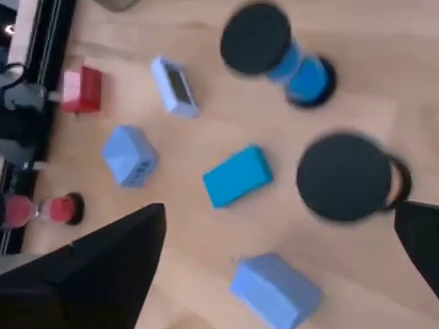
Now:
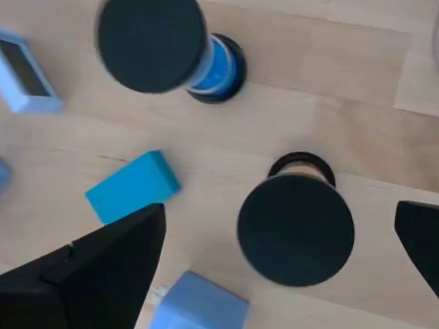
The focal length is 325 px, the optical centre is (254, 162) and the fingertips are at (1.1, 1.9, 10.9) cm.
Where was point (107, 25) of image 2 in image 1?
[227, 36]
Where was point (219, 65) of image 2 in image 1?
[307, 69]
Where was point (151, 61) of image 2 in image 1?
[251, 54]
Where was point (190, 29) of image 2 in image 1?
[276, 31]
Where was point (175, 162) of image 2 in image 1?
[271, 156]
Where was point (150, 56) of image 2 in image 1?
[251, 51]
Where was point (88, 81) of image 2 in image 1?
[218, 94]
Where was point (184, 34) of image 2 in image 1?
[273, 35]
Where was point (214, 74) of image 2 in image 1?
[302, 76]
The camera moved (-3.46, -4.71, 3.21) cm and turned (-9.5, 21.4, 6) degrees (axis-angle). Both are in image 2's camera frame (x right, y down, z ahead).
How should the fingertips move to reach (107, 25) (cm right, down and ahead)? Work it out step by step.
In image 1: (227, 36)
Lens distortion: small
Corrected for the turn = (227, 36) rotated by (9.5, -21.4, -6) degrees = (65, -41)
Shift in y = -41 - 25 = -66 px
Pixels from centre = -41 - 162 = -203 px
Depth = (focal length * move down - pixels from centre * move ahead) / shift = (325 * (-4.71) - (-203) * 3.21) / (-66) = (-1530.75 - (-651.63)) / (-66) = -879.12 / (-66) = 13.3 cm
Right of the camera = (x - centre x) * depth / focal length = (107 - 254) * 13.3 / 325 = -6.0 cm
Down from the camera = (y - centre y) * depth / focal length = (25 - 162) * 13.3 / 325 = -5.6 cm
Offset = (right, down, depth) - fingertips = (-6.0, -5.6, 13.3) - (1.1, 1.9, 10.9) = (-7.1, -7.5, 2.4) cm
Is that point where the fingertips would close? no
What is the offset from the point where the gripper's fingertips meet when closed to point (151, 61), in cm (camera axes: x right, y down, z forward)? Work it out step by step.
In image 1: (251, 54)
Lens distortion: small
Corrected for the turn = (251, 54) rotated by (9.5, -21.4, -6) degrees = (101, -15)
Shift in y = -15 - 61 = -76 px
Pixels from centre = -15 - 162 = -177 px
Depth = (focal length * move down - pixels from centre * move ahead) / shift = (325 * (-4.71) - (-177) * 3.21) / (-76) = (-1530.75 - (-568.17)) / (-76) = -962.58 / (-76) = 12.7 cm
Right of the camera = (x - centre x) * depth / focal length = (151 - 254) * 12.7 / 325 = -4.0 cm
Down from the camera = (y - centre y) * depth / focal length = (61 - 162) * 12.7 / 325 = -3.9 cm
Offset = (right, down, depth) - fingertips = (-4.0, -3.9, 12.7) - (1.1, 1.9, 10.9) = (-5.1, -5.8, 1.8) cm
Is that point where the fingertips would close? no
